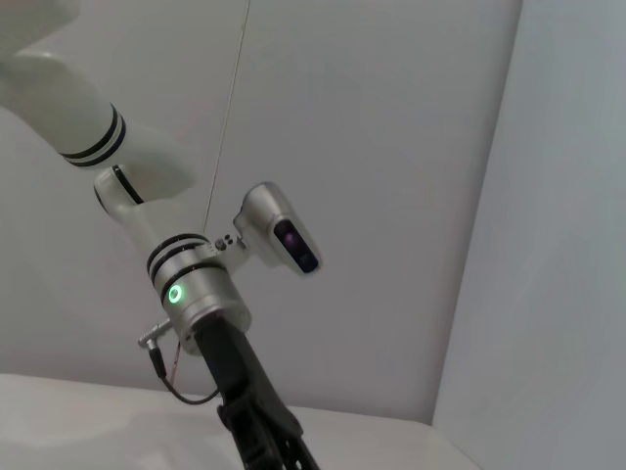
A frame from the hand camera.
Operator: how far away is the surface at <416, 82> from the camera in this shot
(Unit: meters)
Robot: approx. 0.785 meters
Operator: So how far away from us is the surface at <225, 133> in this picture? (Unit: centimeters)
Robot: approx. 72.4 centimeters
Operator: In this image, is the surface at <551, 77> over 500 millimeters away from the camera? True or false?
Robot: true
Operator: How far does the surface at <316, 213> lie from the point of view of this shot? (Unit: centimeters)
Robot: approx. 76.7 centimeters
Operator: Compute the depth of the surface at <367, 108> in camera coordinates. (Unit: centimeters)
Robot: approx. 77.0 centimeters
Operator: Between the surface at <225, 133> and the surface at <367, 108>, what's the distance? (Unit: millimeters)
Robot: approx. 187 millimeters
